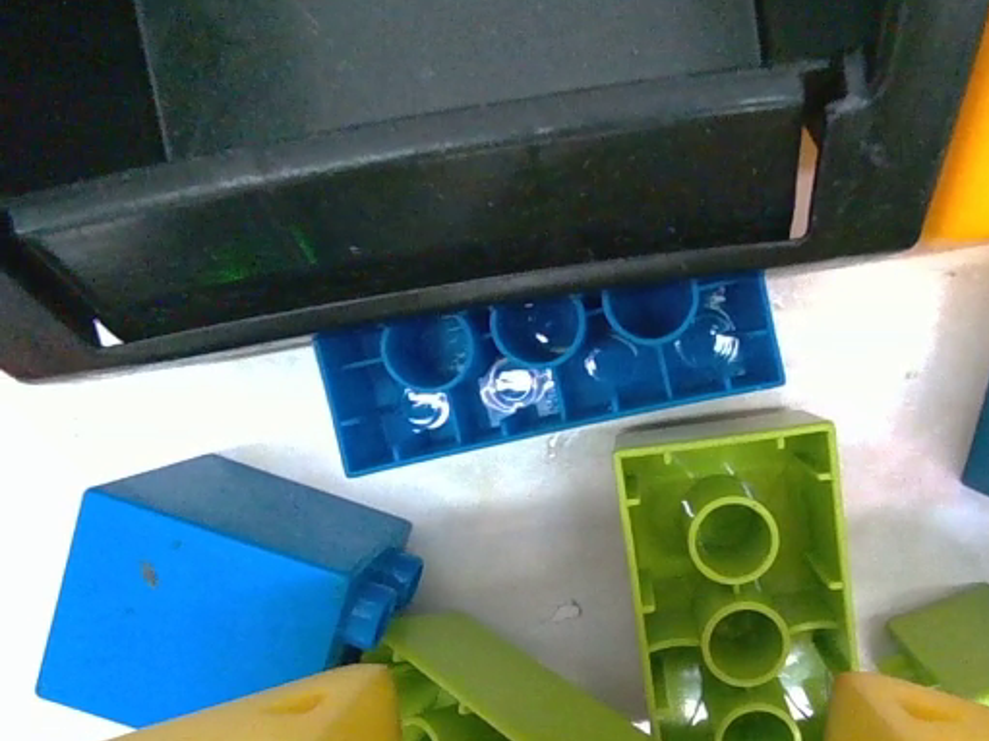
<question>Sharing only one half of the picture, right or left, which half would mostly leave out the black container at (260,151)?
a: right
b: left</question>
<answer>a</answer>
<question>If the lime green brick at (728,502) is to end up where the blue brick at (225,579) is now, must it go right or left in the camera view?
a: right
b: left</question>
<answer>b</answer>
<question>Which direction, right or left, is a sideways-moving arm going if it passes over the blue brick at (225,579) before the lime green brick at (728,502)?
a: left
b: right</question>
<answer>b</answer>
